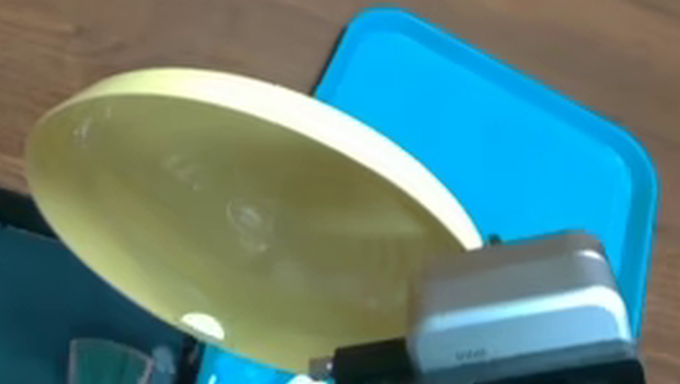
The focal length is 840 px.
whats closer to the camera point column 377, row 34 or point column 142, row 88

Point column 142, row 88, I think.

What depth would a depth sensor at the camera report for point column 480, row 153, in centimeters?

70.3 cm, roughly.

Checking: how far is point column 261, row 204 from my camera right now, in centimeters?

31.1 cm from the camera.

Given point column 521, row 271 and point column 629, row 96, return the one closer to the camera.

Point column 521, row 271 is closest.

